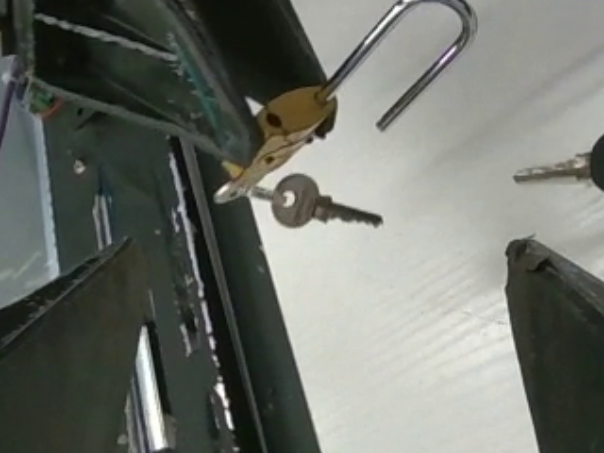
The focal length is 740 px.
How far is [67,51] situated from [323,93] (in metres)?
0.081

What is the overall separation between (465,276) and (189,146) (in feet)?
0.683

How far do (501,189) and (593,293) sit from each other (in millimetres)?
201

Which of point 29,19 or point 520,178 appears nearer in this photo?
point 29,19

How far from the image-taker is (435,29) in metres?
0.343

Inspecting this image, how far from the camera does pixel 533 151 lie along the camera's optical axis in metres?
0.299

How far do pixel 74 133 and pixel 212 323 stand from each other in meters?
0.198

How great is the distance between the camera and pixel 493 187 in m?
0.307

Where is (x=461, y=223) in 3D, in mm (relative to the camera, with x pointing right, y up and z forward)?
(68, 1, 314)

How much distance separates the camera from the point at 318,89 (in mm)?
221

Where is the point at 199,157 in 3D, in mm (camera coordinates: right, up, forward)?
(-61, 42, 441)

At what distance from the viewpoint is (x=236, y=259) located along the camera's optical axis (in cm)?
40.2

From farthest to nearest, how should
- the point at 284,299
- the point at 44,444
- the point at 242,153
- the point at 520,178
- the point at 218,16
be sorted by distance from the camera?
the point at 284,299, the point at 520,178, the point at 218,16, the point at 242,153, the point at 44,444

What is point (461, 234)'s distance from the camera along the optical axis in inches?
12.32

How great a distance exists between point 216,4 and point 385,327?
0.533 ft

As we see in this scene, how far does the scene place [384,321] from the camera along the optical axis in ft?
1.079

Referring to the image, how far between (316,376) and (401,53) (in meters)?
0.159

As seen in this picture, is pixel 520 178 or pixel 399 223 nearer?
pixel 520 178

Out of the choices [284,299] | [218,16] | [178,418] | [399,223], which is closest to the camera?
[218,16]

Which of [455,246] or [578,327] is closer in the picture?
[578,327]

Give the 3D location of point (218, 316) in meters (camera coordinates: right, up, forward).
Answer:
(-0.044, -0.047, 0.399)

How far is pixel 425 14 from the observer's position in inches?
13.71

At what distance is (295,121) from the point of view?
0.694 ft
